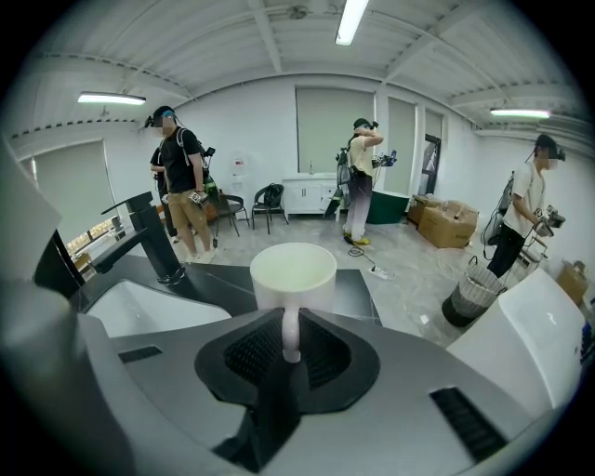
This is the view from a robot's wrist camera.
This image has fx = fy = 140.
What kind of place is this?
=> It is a large indoor room with white walls, a pale floor and strip lights on the ceiling.
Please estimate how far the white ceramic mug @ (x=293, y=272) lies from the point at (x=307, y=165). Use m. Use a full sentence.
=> From the white ceramic mug @ (x=293, y=272) to the point at (x=307, y=165) it is 2.89 metres.
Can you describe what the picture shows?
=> A white mug is held up close at the black gripper, next to a sink with a dark faucet, while people wearing caps and carrying equipment stand around a white room.
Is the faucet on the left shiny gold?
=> No, the faucet on the left is black.
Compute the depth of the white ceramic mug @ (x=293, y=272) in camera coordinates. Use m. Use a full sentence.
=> The photo places the white ceramic mug @ (x=293, y=272) at a depth of 0.12 metres.
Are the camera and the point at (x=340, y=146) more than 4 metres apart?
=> no
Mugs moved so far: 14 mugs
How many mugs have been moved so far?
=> 14 mugs
